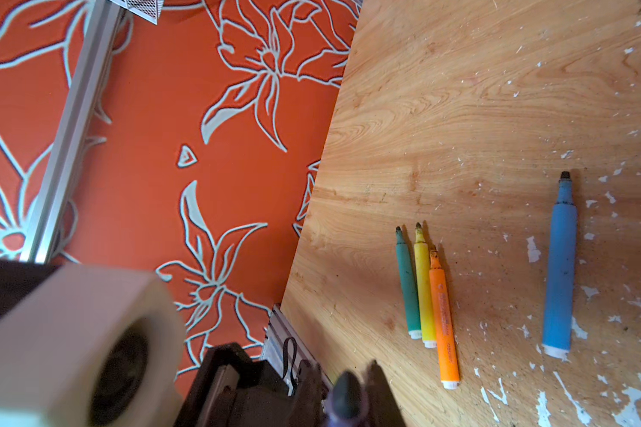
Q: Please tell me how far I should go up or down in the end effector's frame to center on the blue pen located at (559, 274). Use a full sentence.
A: The up/down offset of the blue pen located at (559, 274) from the tool axis, in the gripper's frame, is 1.4 in down.
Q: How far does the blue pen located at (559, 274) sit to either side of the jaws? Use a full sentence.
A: For the fingers to line up with the blue pen located at (559, 274), the hand should shift 5.9 in right.
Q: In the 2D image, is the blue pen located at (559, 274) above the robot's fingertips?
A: Yes.
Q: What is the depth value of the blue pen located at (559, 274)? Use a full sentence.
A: The image puts the blue pen located at (559, 274) at a depth of 7.8 in.
